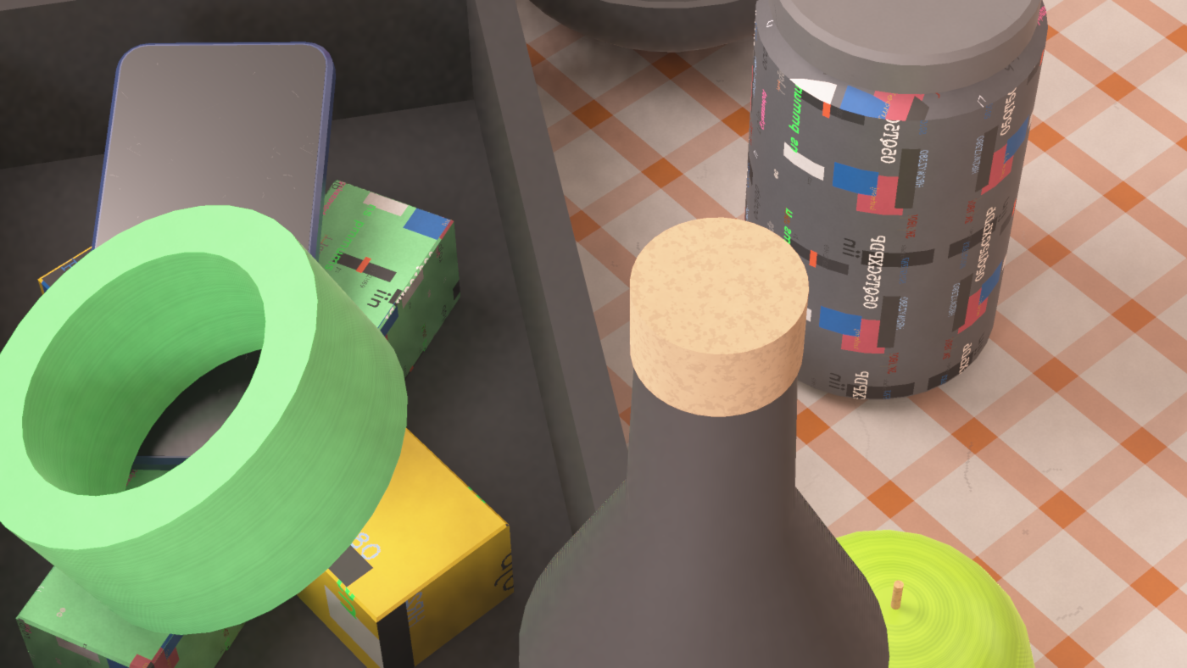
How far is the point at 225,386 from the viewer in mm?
700

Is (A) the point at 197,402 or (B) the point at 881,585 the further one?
(A) the point at 197,402

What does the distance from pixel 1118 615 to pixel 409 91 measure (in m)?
0.304

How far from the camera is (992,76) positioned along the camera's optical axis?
660mm

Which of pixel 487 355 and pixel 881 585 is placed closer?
pixel 881 585

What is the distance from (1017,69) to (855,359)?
117 mm

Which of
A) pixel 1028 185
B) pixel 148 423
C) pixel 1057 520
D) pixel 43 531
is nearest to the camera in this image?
pixel 43 531

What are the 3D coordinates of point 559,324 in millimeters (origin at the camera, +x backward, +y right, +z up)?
(-687, -10, 3)

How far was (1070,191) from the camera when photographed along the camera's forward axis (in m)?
0.818

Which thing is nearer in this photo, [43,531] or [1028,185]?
[43,531]

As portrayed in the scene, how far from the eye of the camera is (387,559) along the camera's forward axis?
0.679m

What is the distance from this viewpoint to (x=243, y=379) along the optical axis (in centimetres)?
70.1

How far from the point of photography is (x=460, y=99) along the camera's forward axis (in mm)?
843

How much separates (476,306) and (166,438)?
131 mm

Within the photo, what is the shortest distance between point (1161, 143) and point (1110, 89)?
3.0 centimetres

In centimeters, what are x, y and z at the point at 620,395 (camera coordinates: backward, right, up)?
(-76.5, 0.9, -2.0)

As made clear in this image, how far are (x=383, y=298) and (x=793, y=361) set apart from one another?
34.8 centimetres

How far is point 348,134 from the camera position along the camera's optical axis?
835 millimetres

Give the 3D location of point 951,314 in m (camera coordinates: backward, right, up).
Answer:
(-0.730, 0.109, 0.006)

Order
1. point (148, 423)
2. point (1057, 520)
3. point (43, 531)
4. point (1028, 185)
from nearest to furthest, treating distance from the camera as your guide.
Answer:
point (43, 531), point (148, 423), point (1057, 520), point (1028, 185)

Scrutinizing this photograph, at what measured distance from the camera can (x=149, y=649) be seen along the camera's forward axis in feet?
2.163

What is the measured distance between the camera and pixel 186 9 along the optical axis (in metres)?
0.787

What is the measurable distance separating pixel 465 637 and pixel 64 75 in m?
0.243
